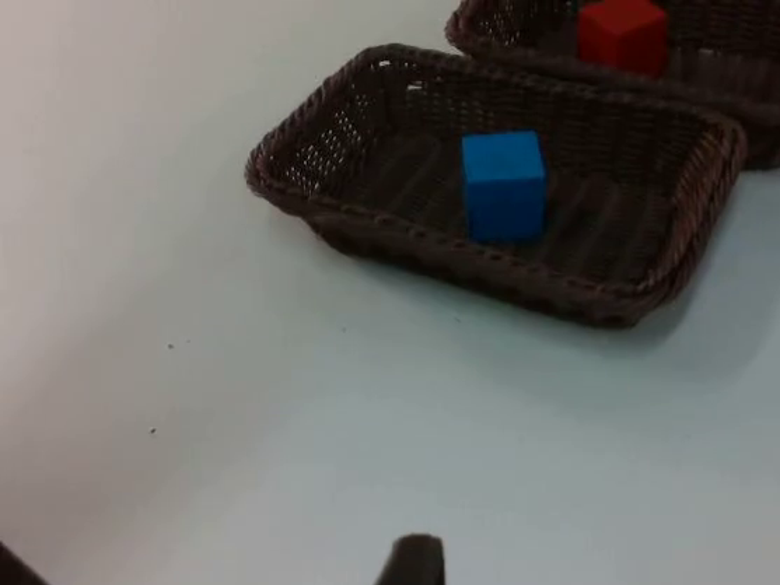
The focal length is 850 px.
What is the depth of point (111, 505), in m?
0.460
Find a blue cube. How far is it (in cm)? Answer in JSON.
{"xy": [506, 182], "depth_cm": 52.9}
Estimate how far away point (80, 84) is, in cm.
75.1
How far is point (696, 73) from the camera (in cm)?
68.4
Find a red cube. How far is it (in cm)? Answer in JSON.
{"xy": [621, 35], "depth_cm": 62.3}
